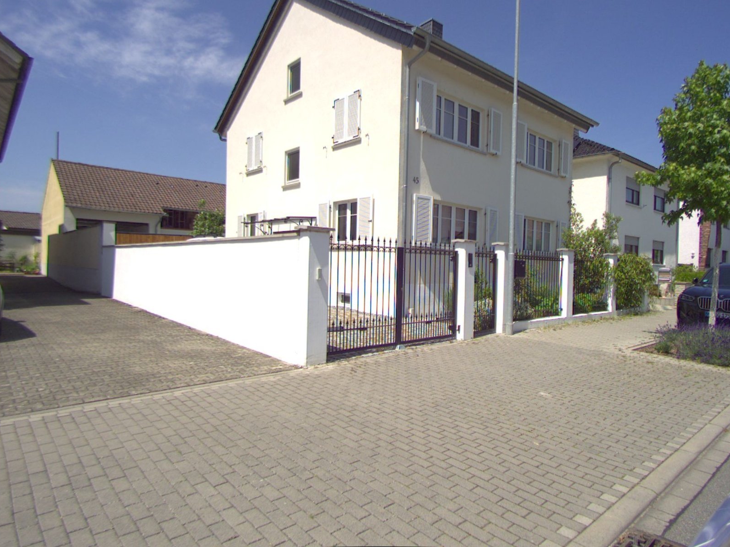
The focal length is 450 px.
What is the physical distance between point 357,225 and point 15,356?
779 cm

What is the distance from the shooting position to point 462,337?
8.50 metres

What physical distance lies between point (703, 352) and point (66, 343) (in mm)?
10410

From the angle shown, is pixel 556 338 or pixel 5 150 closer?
pixel 556 338

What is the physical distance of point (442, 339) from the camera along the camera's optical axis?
828 cm

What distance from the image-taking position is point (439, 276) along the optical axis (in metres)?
12.3

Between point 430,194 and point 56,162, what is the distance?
24877 mm

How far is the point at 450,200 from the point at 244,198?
29.0 ft

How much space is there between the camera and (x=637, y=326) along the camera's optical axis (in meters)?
10.8

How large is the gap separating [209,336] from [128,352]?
64.4 inches

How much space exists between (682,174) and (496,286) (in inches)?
150

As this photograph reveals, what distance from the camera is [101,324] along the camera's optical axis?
9.26 metres

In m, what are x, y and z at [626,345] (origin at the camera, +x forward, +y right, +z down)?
(8.25, 4.86, 1.28)

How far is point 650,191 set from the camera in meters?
23.0

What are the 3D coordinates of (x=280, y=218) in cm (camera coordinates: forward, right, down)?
(1567, -287, -184)

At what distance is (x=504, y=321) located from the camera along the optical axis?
9376 millimetres

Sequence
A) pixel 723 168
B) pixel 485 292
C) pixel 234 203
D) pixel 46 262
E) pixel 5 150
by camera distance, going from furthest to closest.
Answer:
pixel 46 262, pixel 5 150, pixel 234 203, pixel 485 292, pixel 723 168

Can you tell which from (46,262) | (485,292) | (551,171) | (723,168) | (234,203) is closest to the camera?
(723,168)

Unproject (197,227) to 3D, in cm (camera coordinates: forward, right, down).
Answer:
(2346, -853, -227)

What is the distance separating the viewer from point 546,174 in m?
15.8

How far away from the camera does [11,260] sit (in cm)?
3400

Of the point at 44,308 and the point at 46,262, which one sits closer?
the point at 44,308

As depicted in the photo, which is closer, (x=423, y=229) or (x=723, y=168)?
(x=723, y=168)
